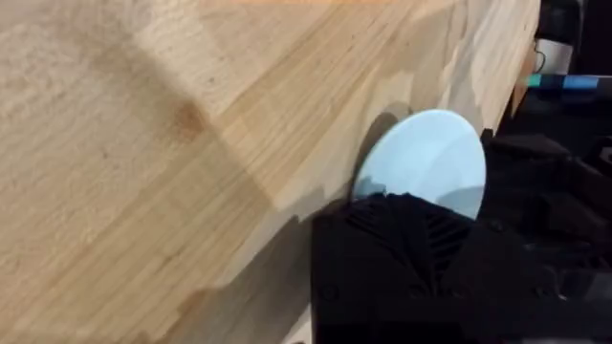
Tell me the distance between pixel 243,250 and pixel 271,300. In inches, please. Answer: 1.4 in.
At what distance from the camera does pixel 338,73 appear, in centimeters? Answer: 16.4 cm.
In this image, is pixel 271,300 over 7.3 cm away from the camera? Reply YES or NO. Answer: YES.
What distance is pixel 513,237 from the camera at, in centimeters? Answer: 15.2 cm.
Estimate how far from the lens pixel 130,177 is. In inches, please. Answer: 3.7 in.
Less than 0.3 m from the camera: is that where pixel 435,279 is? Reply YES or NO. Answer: YES.
